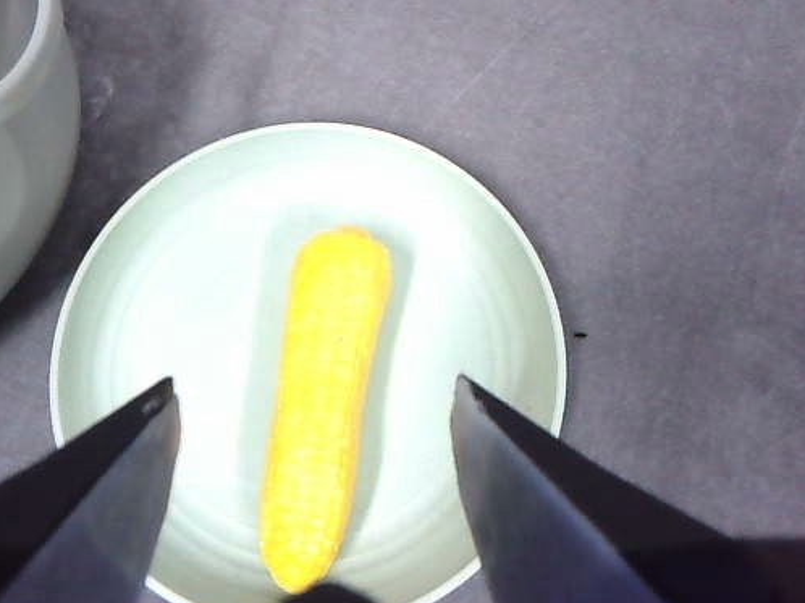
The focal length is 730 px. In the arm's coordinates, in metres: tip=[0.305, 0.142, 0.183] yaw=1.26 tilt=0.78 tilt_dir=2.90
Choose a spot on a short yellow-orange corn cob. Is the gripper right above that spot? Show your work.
Short yellow-orange corn cob: at (325, 403)
Spot straight below the gripper: (337, 480)
Offset right in the image ≈ -0.004 m
Offset up in the image ≈ 0.026 m
Image right, in the arm's axes = (cos(yaw), sin(yaw)) = (cos(1.26), sin(1.26)) = (0.306, 0.952)
Image up, in the arm's axes = (-sin(yaw), cos(yaw)) = (-0.952, 0.306)
Move = offset right × image right + offset up × image up = -0.004 × (0.306, 0.952) + 0.026 × (-0.952, 0.306) = (-0.026, 0.004) m
Goal = tip + move = (0.305, 0.142) + (-0.026, 0.004) = (0.279, 0.146) m
Length of the move = √((-0.026)² + 0.004²) = 0.026 m
Lined up (within 0.02 m)? 0.026 ≥ 0.02, so no
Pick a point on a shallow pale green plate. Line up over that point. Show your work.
Shallow pale green plate: at (173, 290)
Spot straight below the gripper: (337, 480)
Offset right in the image ≈ -0.072 m
Offset up in the image ≈ 0.083 m
Image right, in the arm's axes = (cos(yaw), sin(yaw)) = (cos(1.26), sin(1.26)) = (0.306, 0.952)
Image up, in the arm's axes = (-sin(yaw), cos(yaw)) = (-0.952, 0.306)
Move = offset right × image right + offset up × image up = -0.072 × (0.306, 0.952) + 0.083 × (-0.952, 0.306) = (-0.101, -0.043) m
Goal = tip + move = (0.305, 0.142) + (-0.101, -0.043) = (0.204, 0.099) m
Length of the move = √((-0.101)² + (-0.043)²) = 0.110 m
Lined up to begin with (within 0.02 m)? 0.110 ≥ 0.02, so no
